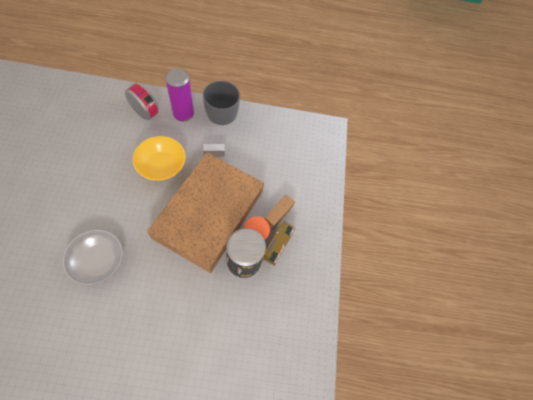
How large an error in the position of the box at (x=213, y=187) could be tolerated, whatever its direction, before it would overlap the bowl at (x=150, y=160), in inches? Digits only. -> 1.2
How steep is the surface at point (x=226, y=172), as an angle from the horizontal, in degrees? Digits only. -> 0
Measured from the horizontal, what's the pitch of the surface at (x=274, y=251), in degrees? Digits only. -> 0
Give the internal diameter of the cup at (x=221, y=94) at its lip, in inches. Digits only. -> 3.3
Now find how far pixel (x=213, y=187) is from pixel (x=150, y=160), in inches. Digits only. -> 7.2
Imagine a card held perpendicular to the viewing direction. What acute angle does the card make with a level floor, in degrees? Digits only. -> 25
